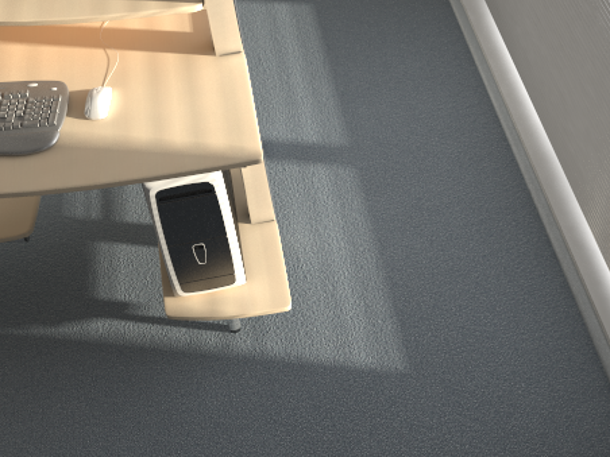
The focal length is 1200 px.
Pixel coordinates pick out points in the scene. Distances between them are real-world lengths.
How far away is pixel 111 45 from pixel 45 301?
2.72 feet

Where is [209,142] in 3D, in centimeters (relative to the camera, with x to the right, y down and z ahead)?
(-22, -20, 275)

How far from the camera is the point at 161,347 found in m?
3.30

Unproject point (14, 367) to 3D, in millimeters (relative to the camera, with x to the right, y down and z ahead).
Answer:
(-792, 378, 3312)

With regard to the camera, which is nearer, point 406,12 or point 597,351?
point 597,351

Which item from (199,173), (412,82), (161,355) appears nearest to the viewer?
(199,173)

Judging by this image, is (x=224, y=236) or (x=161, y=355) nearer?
(x=224, y=236)

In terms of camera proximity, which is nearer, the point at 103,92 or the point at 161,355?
the point at 103,92

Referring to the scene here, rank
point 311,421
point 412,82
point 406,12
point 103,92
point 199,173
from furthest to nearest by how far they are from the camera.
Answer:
point 406,12, point 412,82, point 311,421, point 103,92, point 199,173

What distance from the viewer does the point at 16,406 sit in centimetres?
321

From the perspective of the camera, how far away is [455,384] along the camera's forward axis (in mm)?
3087

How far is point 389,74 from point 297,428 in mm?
1452

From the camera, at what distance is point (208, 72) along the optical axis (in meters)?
2.94

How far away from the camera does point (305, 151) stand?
380cm

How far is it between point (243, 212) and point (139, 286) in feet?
1.21

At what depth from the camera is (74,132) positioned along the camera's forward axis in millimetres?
2831

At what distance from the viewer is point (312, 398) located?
3112 millimetres

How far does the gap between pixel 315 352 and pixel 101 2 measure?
107 centimetres

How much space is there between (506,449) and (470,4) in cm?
183

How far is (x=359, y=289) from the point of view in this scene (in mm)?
3361

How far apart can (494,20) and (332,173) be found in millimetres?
824

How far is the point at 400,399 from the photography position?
121 inches

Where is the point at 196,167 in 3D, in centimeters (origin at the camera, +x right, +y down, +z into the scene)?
(-24, -14, 269)
